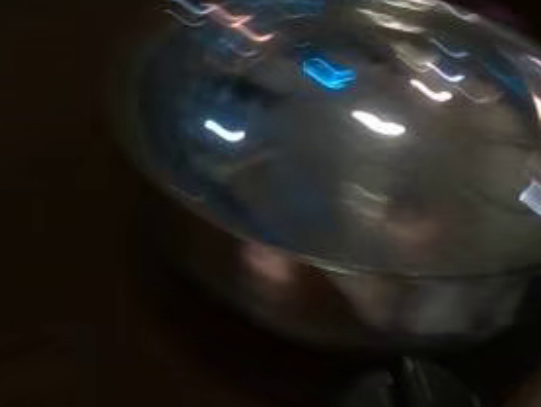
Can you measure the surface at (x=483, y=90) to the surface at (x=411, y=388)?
22.3 centimeters
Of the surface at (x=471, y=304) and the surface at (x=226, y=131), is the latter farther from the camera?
yes
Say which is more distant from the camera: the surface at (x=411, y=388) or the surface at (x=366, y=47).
the surface at (x=366, y=47)
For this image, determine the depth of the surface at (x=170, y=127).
25.1 centimeters
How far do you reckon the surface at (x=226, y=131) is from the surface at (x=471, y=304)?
10.0 centimeters
